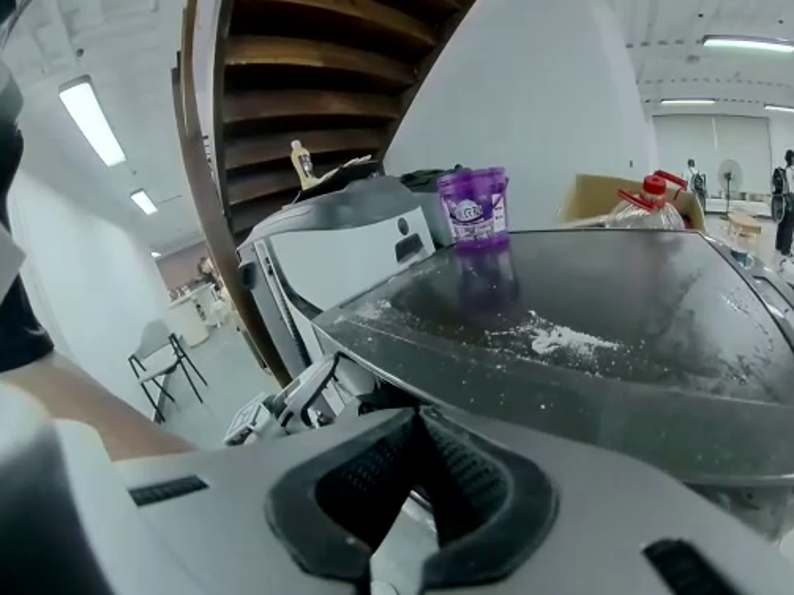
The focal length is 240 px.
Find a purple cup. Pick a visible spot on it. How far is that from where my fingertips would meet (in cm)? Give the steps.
Where the fingertips would meet: at (403, 406), depth ≈ 10.7 cm
Purple cup: at (474, 209), depth ≈ 49.9 cm
Forward = object depth - fingertip depth = 49.9 - 10.7 = 39.2 cm
Right of the fingertips ≈ 12.8 cm
Down from the fingertips ≈ -23.8 cm
Distance = sqrt(forward^2 + right^2 + down^2) = sqrt(39.2^2 + 12.8^2 + (-23.8)^2) = 47.6 cm
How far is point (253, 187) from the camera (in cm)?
128.7
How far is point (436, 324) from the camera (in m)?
0.277
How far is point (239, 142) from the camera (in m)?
0.990
